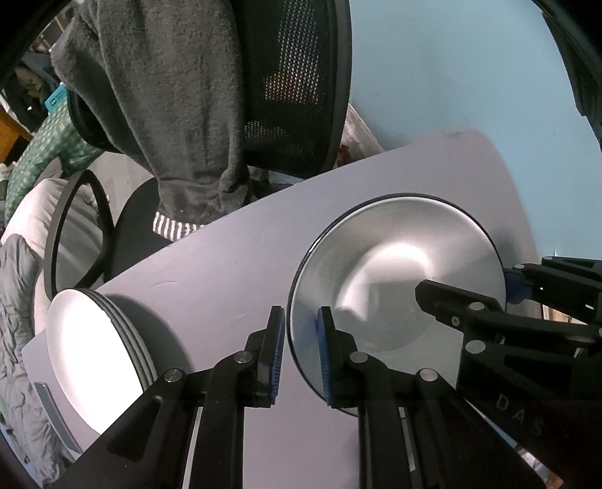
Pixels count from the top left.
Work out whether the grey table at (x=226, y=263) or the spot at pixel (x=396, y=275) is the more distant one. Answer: grey table at (x=226, y=263)
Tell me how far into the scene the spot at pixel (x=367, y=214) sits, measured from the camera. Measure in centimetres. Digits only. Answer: 10.1
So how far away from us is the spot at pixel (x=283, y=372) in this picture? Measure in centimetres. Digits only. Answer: 18.7
